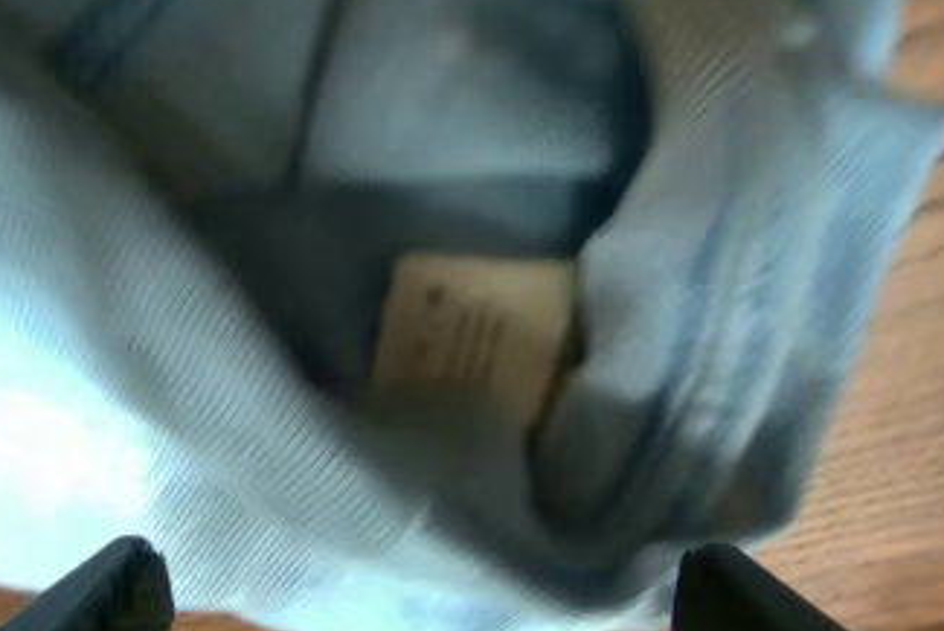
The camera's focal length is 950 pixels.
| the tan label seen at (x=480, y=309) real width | 3.1 cm |
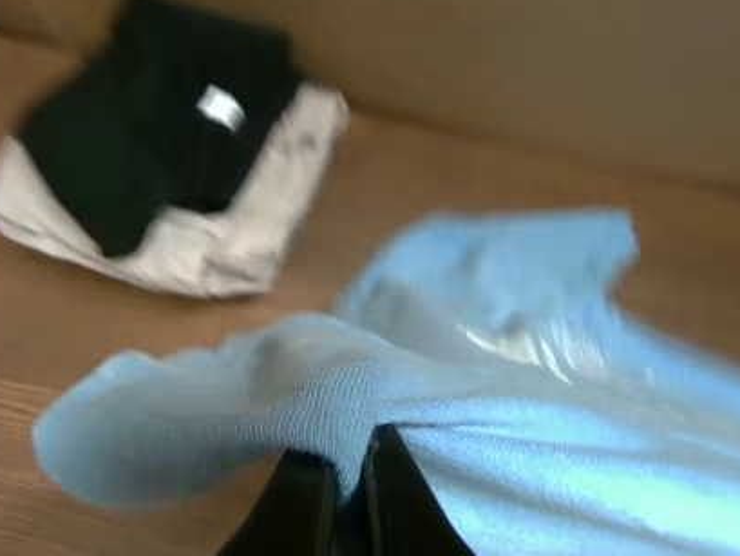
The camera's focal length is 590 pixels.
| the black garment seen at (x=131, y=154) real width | 17.0 cm |
